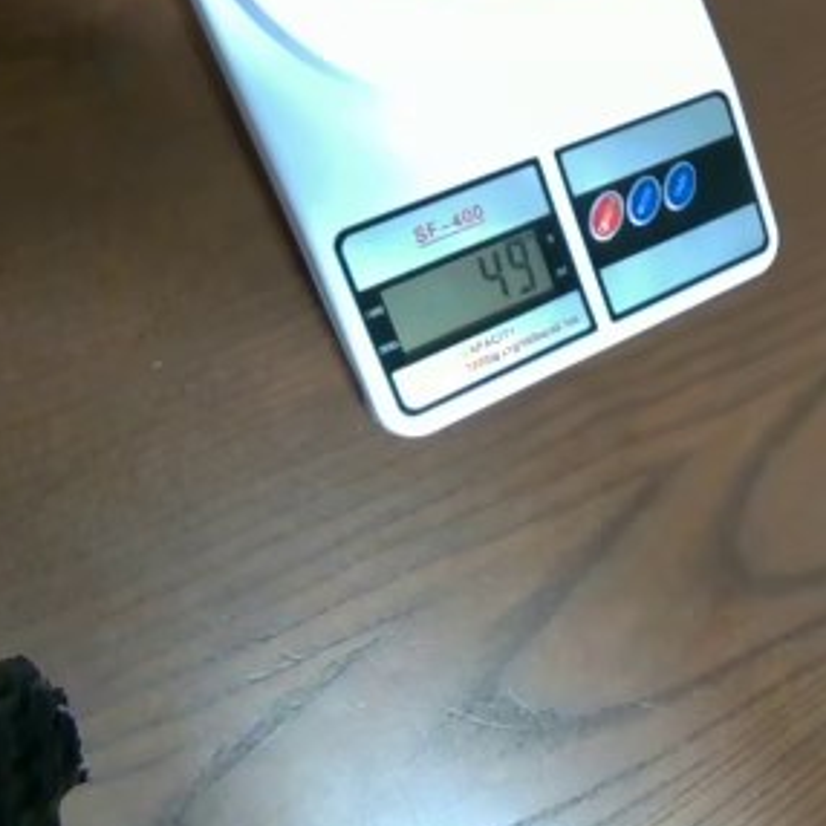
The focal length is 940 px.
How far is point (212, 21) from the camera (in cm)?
24.6
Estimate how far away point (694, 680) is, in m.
0.315
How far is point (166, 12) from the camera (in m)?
0.261
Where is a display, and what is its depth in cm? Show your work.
Position in the image: (492, 278)
Edges: (394, 322), (542, 257)
Size in the image = √((542 − 394)² + (322 − 257)²) = 162 px
Actual size ≈ 4.9 cm
Distance = focal length × actual size ÷ size in the image = 940 × 4.9 ÷ 162 = 28.4 cm
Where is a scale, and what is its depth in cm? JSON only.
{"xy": [503, 145], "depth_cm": 27.4}
